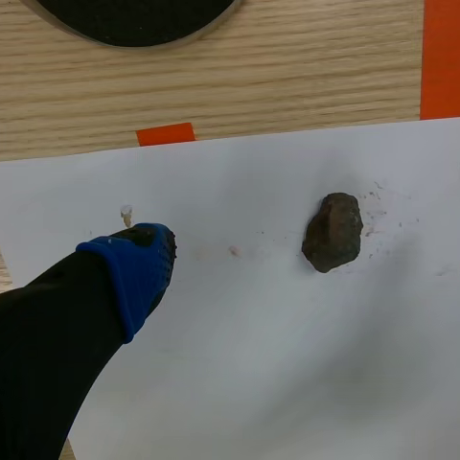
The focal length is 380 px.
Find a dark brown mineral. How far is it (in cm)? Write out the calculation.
Location: (332, 243)
Opposite edges: (323, 273), (346, 193)
Span in pixels = √((346 - 323)² + (273 - 193)²) = 83 px
Real span ≈ 3.1 cm
Depth = focal length · real span / span in pixels = 380 · 3.1 / 83 = 14.2 cm
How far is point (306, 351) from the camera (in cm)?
17.0
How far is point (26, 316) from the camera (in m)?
0.065
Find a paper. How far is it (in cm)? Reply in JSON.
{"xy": [267, 358], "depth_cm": 17.0}
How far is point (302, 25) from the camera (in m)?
0.126
